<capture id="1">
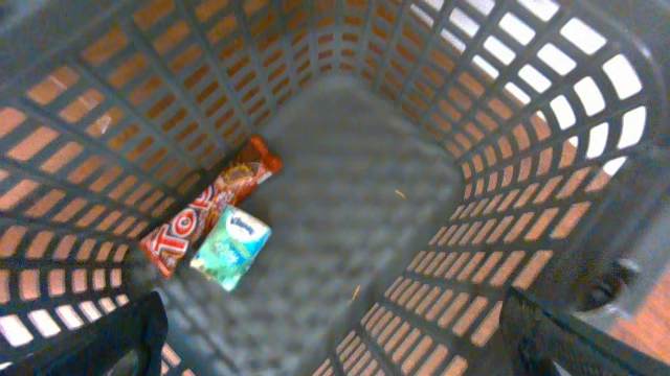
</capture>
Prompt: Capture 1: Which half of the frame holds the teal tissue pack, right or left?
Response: left

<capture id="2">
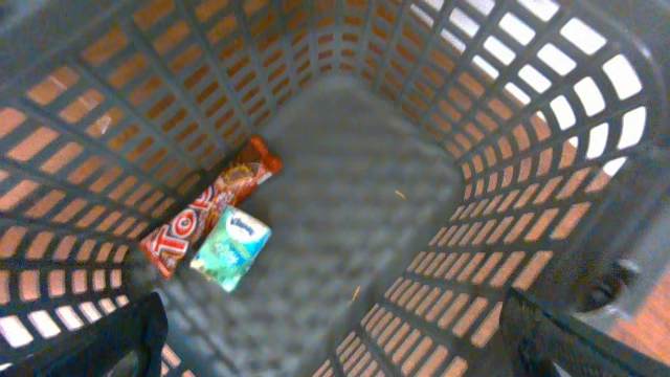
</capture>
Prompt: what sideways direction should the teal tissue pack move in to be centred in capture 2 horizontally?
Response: right

